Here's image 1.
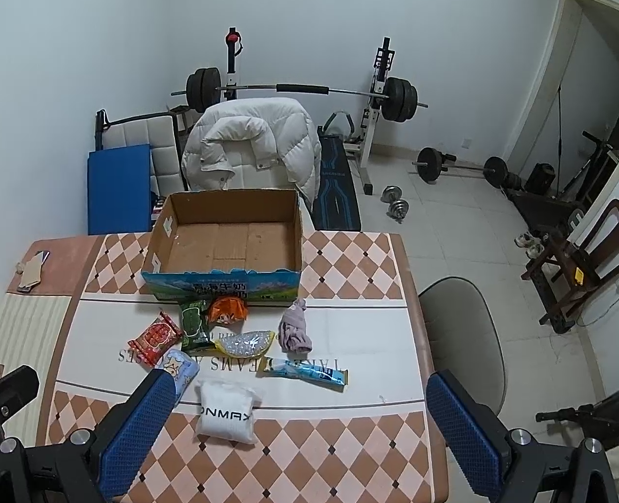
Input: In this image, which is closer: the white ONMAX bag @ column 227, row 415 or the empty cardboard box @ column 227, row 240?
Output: The white ONMAX bag.
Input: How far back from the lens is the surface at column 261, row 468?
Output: 39 cm.
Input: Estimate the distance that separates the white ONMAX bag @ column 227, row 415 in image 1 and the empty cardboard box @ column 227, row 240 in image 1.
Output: 41 cm.
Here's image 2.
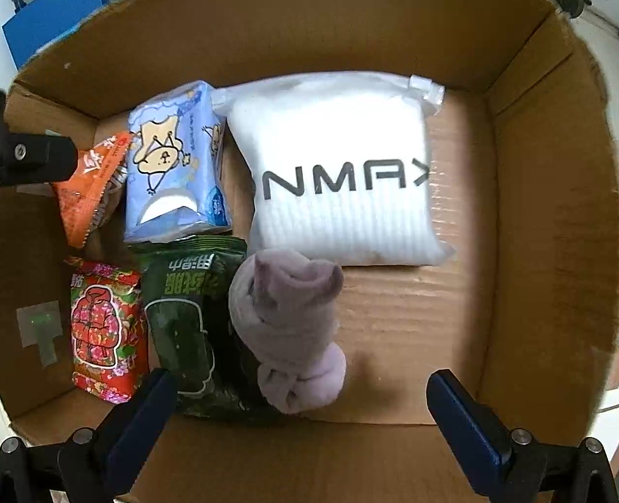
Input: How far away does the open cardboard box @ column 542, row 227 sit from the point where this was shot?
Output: 12 cm.
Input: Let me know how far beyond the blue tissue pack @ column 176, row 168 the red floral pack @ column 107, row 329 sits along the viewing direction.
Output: 2 cm.
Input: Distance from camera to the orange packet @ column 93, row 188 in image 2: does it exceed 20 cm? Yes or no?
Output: No.
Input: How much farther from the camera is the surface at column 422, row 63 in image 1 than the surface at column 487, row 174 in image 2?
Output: 156 cm.
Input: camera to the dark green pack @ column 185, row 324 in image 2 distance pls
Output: 12 cm.
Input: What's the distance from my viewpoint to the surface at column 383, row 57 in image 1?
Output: 151 cm.
